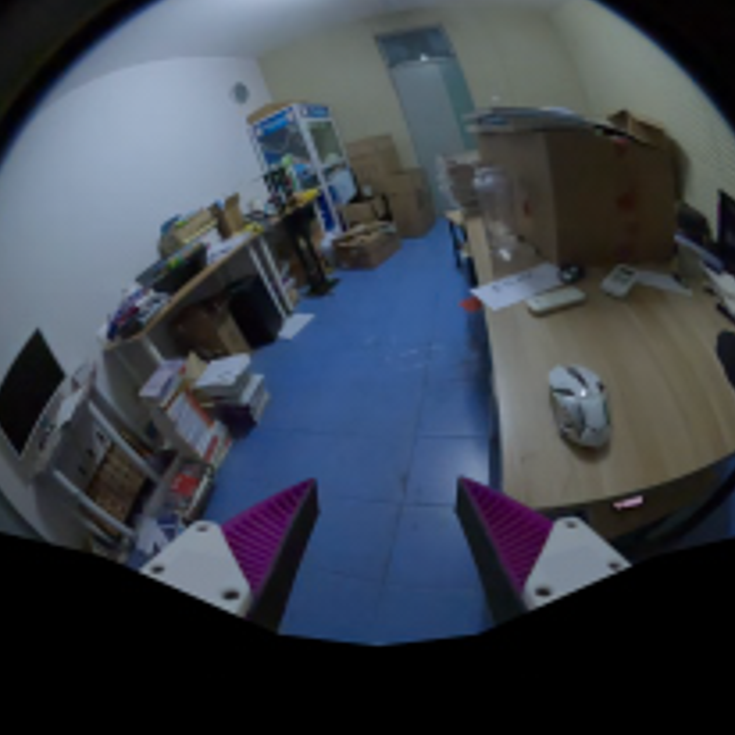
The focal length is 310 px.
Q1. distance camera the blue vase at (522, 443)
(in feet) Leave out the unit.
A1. Not in the image.

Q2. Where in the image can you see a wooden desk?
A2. (608, 465)

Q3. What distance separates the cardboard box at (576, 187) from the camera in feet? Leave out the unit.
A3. 1.4

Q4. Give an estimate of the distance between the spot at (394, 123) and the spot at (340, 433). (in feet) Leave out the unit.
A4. 11.7

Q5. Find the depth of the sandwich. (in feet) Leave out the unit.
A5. Not visible.

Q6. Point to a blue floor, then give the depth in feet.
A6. (379, 394), 4.9 ft

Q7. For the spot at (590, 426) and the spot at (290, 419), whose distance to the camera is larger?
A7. spot at (290, 419)

